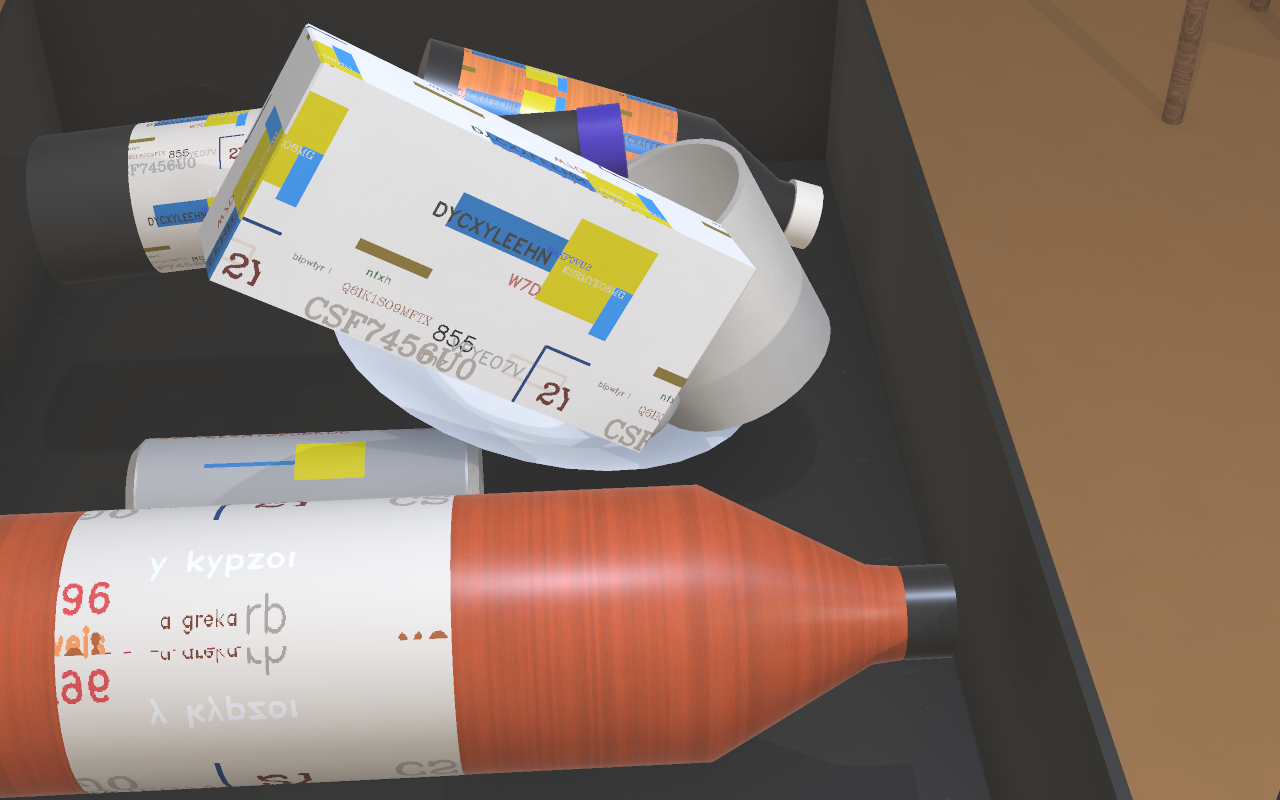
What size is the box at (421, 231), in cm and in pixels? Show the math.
Actual size ~ 17.3 cm
Edges: (243, 144), (695, 365)
Size in the image = sqrt((695 - 243)**2 + (365 - 144)**2) = 503 px
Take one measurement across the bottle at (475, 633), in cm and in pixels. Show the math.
Actual size ~ 8.5 cm
Edges: (469, 495), (482, 773)
Size in the image = sqrt((482 - 469)**2 + (773 - 495)**2) = 278 px
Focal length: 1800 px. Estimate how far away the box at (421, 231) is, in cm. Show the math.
Depth = focal length * actual size / size in the image = 1800 * 17.3 / 503 = 61.9 cm
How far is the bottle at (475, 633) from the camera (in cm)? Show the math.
Depth = focal length * actual size / size in the image = 1800 * 8.5 / 278 = 55.0 cm
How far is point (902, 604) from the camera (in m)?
0.563
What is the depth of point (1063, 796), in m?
0.539
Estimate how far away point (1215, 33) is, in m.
2.611
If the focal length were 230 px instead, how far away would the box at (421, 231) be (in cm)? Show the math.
Depth = focal length * actual size / size in the image = 230 * 17.3 / 503 = 7.9 cm
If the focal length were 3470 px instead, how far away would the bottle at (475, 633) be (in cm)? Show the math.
Depth = focal length * actual size / size in the image = 3470 * 8.5 / 278 = 106.1 cm
